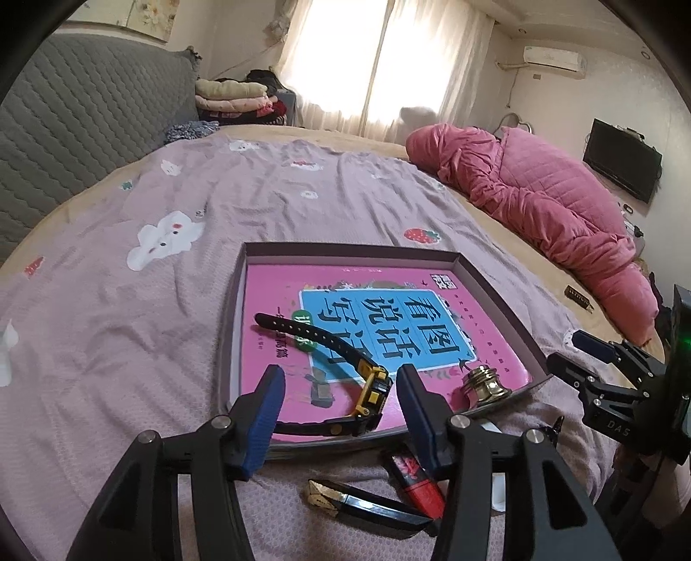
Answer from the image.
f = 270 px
Query: Tell me the depth offset from the point at <545, 327> to the point at <489, 190>.
Result: 0.402 meters
Query: Tell me the depth offset from the point at <348, 517> to the point at <488, 414>.
Result: 0.067 meters
Query: Tell me the depth offset from the point at <170, 325> to the point at <432, 118>.
Result: 2.136 meters
Query: Depth estimate for the point at <452, 401>, please.
Result: 0.203 meters
Query: dist the point at <488, 414> to the point at <432, 118>?
Result: 3.180 meters
Query: How far from the point at <452, 401> is the point at <348, 517>?
Result: 0.129 meters
